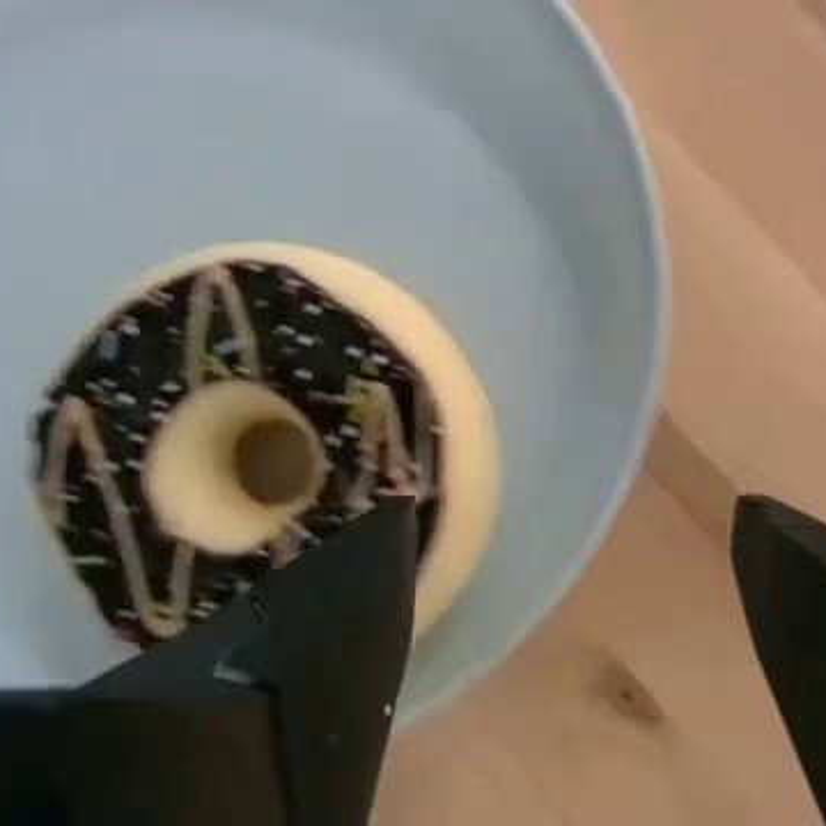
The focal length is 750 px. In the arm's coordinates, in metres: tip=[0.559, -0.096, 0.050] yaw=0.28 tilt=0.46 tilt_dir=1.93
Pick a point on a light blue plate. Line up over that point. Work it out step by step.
Light blue plate: pixel (549, 253)
Going straight down, the gripper lands at: (580, 517)
Gap right in the image: about -0.006 m
Gap up in the image: about 0.057 m
Image right, in the arm's axes = (cos(yaw), sin(yaw)) = (cos(0.28), sin(0.28)) = (0.961, 0.276)
Image up, in the arm's axes = (-sin(yaw), cos(yaw)) = (-0.276, 0.961)
Move = gap right * image right + gap up * image up = -0.006 * (0.961, 0.276) + 0.057 * (-0.276, 0.961) = (-0.021, 0.053) m
New position = tip + move = (0.559, -0.096) + (-0.021, 0.053) = (0.538, -0.043) m
Length of the move = sqrt((-0.021)^2 + 0.053^2) = 0.057 m
Lined up before moving (within 0.02 m)? 0.057 >= 0.02, so no
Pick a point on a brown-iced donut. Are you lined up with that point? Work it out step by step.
Brown-iced donut: pixel (239, 460)
Going straight down, the gripper lands at: (580, 517)
Gap right in the image: about -0.063 m
Gap up in the image: about 0.011 m
Image right, in the arm's axes = (cos(yaw), sin(yaw)) = (cos(0.28), sin(0.28)) = (0.961, 0.276)
Image up, in the arm's axes = (-sin(yaw), cos(yaw)) = (-0.276, 0.961)
Move = gap right * image right + gap up * image up = -0.063 * (0.961, 0.276) + 0.011 * (-0.276, 0.961) = (-0.064, -0.007) m
New position = tip + move = (0.559, -0.096) + (-0.064, -0.007) = (0.495, -0.103) m
Length of the move = sqrt((-0.064)^2 + (-0.007)^2) = 0.064 m
Lined up (within 0.02 m)? 0.064 >= 0.02, so no
